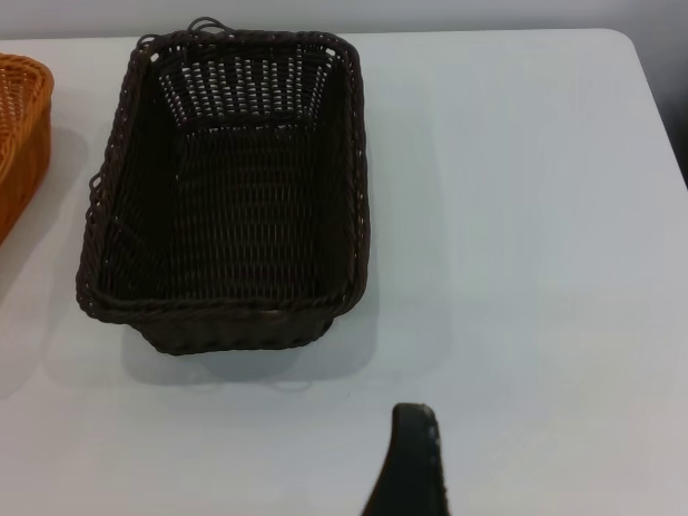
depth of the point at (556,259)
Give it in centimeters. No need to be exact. 57
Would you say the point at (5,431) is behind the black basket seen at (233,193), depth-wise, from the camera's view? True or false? false
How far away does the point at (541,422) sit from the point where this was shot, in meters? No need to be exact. 0.49
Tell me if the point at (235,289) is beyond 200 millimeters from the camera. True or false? true
